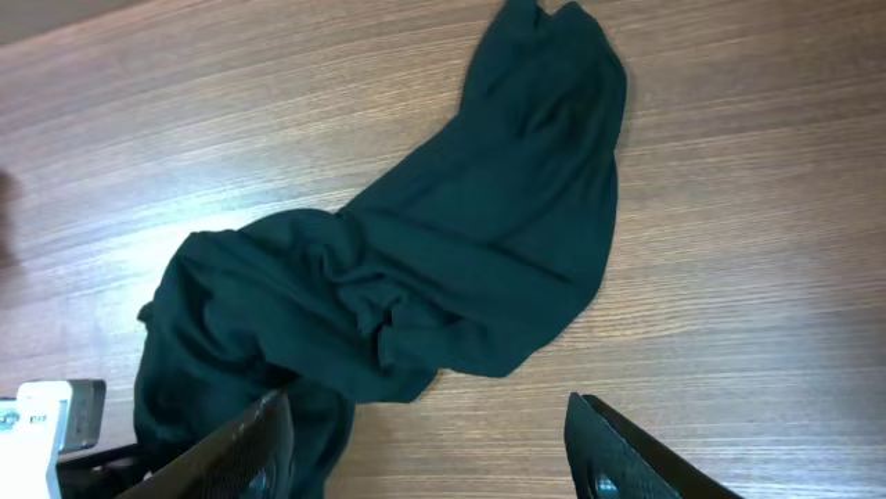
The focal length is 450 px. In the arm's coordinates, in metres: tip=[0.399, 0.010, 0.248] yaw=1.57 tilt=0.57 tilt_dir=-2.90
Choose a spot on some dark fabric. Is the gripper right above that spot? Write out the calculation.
Dark fabric: at (324, 304)
Spot straight below the gripper: (490, 334)
Gap right in the image ≈ -0.127 m
Gap up in the image ≈ 0.021 m
Image right, in the arm's axes = (cos(yaw), sin(yaw)) = (cos(1.57), sin(1.57)) = (0.001, 1.000)
Image up, in the arm's axes = (-sin(yaw), cos(yaw)) = (-1.000, 0.001)
Move = gap right · image right + gap up · image up = -0.127 · (0.001, 1.000) + 0.021 · (-1.000, 0.001) = (-0.021, -0.127) m
Goal = tip + move = (0.399, 0.010) + (-0.021, -0.127) = (0.378, -0.117) m
Distance to move = √((-0.021)² + (-0.127)²) = 0.129 m
Lined up (within 0.02 m)? 0.129 ≥ 0.02, so no
